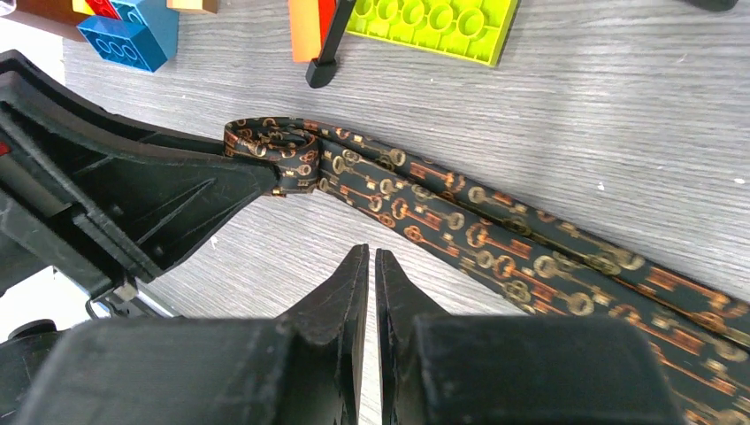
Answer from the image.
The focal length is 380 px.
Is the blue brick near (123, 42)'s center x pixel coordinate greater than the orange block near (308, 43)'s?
no
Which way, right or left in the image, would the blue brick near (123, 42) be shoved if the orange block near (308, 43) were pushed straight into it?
left
